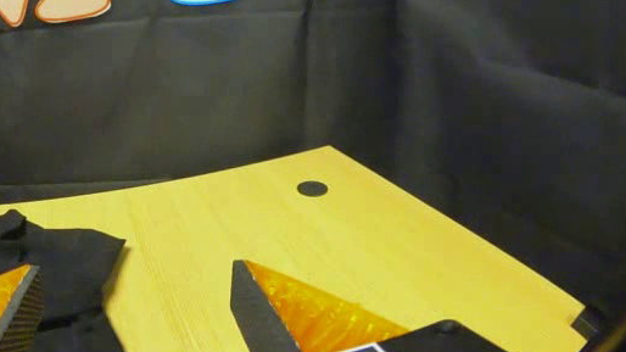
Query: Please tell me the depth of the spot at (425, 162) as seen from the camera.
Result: The depth is 116.9 centimetres.
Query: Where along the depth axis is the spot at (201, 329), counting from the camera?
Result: 37.7 centimetres from the camera.
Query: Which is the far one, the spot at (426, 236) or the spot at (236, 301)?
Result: The spot at (426, 236), it's more distant.
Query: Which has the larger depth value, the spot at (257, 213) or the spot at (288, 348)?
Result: My answer is the spot at (257, 213).
